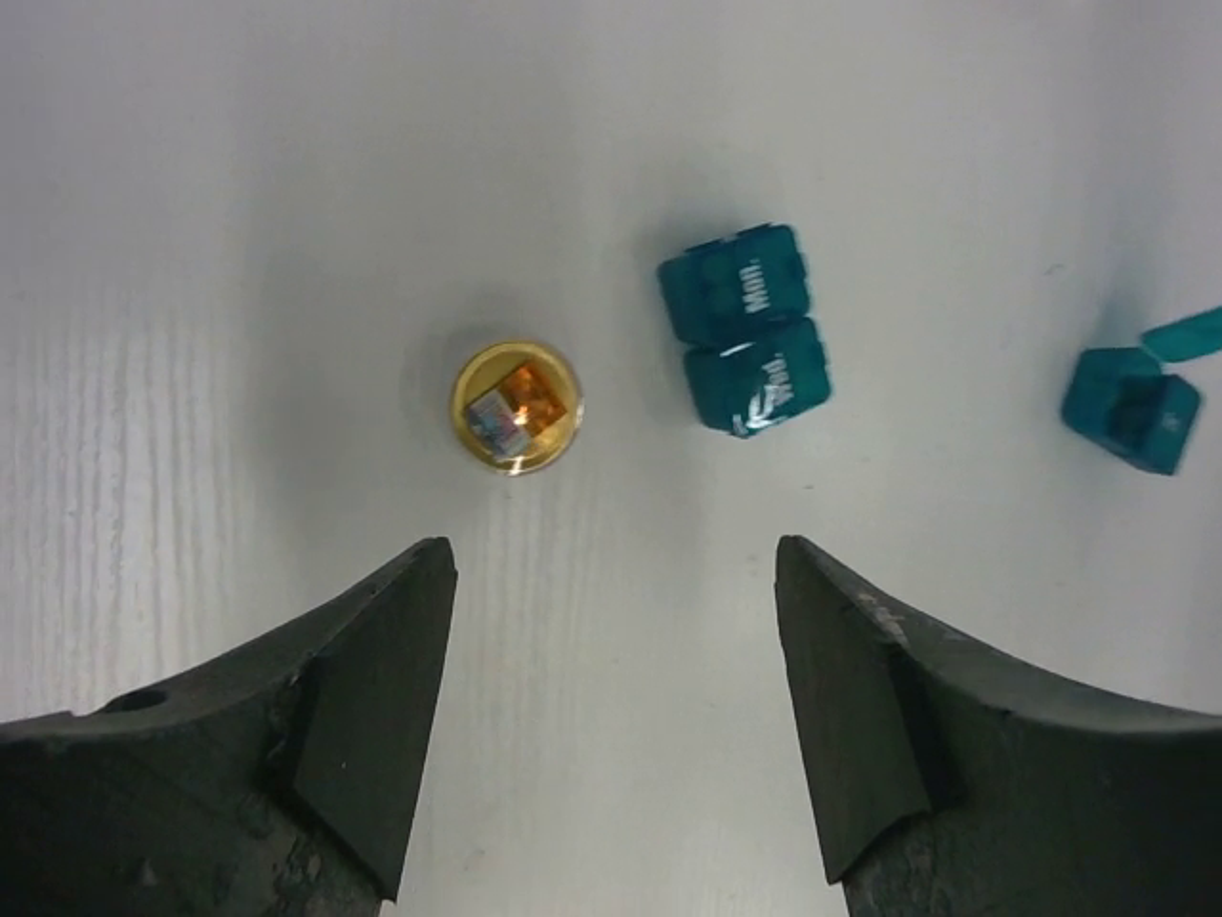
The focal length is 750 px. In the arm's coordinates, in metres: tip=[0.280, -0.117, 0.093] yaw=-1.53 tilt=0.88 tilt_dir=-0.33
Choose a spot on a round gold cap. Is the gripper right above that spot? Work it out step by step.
Round gold cap: at (512, 405)
Spot straight below the gripper: (504, 502)
Gap right in the image ≈ -0.002 m
Gap up in the image ≈ 0.029 m
Image right, in the arm's axes = (cos(yaw), sin(yaw)) = (cos(-1.53), sin(-1.53)) = (0.041, -0.999)
Image up, in the arm's axes = (-sin(yaw), cos(yaw)) = (0.999, 0.041)
Move = gap right × image right + gap up × image up = -0.002 × (0.041, -0.999) + 0.029 × (0.999, 0.041) = (0.029, 0.003) m
Target = tip + move = (0.280, -0.117) + (0.029, 0.003) = (0.309, -0.114) m
Distance to move = √(0.029² + 0.003²) = 0.029 m
Lined up (within 0.02 m)? 0.029 ≥ 0.02, so no
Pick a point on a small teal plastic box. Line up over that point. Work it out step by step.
Small teal plastic box: at (1131, 405)
Spot straight below the gripper: (504, 502)
Gap right in the image ≈ 0.260 m
Gap up in the image ≈ 0.026 m
Image right, in the arm's axes = (cos(yaw), sin(yaw)) = (cos(-1.53), sin(-1.53)) = (0.041, -0.999)
Image up, in the arm's axes = (-sin(yaw), cos(yaw)) = (0.999, 0.041)
Move = gap right × image right + gap up × image up = 0.260 × (0.041, -0.999) + 0.026 × (0.999, 0.041) = (0.037, -0.259) m
Target = tip + move = (0.280, -0.117) + (0.037, -0.259) = (0.317, -0.376) m
Distance to move = √(0.037² + (-0.259)²) = 0.262 m
Lined up before moving (within 0.02 m)? 0.262 ≥ 0.02, so no
